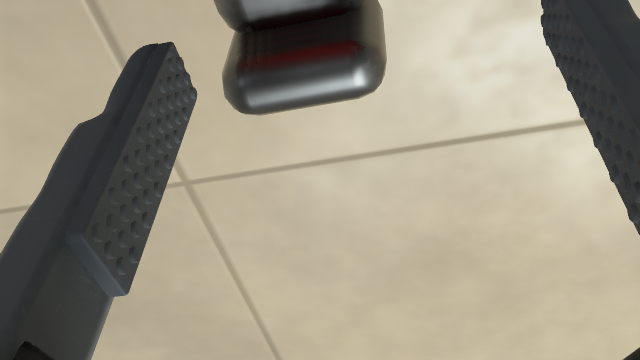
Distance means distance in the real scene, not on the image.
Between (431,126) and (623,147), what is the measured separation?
0.39 m

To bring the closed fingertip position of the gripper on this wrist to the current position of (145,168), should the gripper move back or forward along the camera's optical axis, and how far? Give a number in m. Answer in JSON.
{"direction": "back", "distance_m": 0.020}

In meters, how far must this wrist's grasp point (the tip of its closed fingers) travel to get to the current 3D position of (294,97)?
0.04

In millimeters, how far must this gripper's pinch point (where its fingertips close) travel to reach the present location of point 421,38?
301

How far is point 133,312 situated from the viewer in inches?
26.05

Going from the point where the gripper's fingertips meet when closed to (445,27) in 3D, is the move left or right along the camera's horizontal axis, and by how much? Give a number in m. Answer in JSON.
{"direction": "right", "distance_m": 0.081}

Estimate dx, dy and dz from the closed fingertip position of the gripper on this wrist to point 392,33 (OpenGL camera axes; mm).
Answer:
(44, 72, -284)

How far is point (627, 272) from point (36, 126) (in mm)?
566

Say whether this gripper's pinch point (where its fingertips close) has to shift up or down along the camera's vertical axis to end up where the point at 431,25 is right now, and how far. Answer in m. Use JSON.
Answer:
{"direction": "up", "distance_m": 0.076}

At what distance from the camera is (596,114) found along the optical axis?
0.308 ft

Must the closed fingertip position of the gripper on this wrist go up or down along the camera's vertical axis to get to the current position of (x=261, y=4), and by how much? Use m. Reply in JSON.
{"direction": "up", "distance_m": 0.019}

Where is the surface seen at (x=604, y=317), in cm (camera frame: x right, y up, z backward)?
(30.8, -14.9, -63.2)

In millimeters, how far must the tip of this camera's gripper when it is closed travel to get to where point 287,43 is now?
41

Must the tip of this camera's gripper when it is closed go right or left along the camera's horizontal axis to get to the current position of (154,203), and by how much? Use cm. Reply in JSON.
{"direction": "left", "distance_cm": 4.0}

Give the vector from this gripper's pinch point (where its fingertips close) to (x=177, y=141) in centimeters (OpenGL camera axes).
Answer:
(-3.9, -2.4, 0.4)

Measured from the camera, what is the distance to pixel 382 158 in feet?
1.62

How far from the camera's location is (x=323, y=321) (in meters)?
0.66

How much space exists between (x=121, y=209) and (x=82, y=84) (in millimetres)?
394

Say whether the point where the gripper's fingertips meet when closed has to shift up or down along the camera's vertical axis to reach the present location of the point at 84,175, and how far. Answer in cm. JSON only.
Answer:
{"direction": "down", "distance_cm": 3.1}

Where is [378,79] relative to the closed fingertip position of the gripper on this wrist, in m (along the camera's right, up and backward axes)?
(0.009, -0.003, -0.035)
